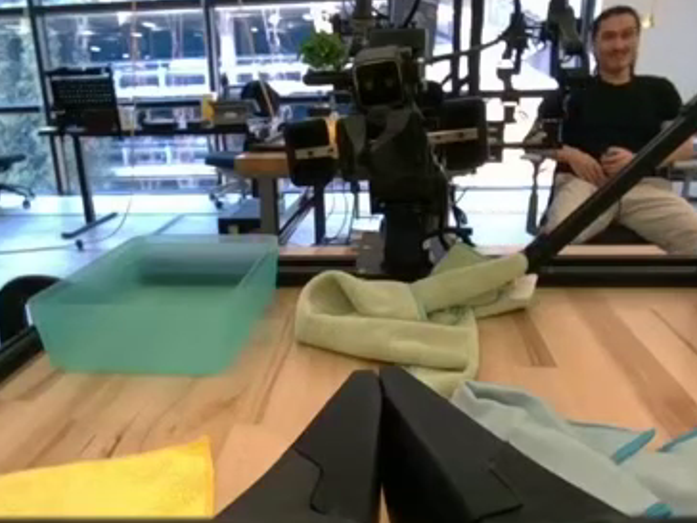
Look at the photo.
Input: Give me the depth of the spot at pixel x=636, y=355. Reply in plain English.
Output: It's 0.558 m away.
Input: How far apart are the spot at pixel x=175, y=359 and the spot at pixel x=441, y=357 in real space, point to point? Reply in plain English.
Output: Around 0.230 m, point to point.
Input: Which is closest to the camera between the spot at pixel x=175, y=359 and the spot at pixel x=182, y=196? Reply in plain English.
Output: the spot at pixel x=175, y=359
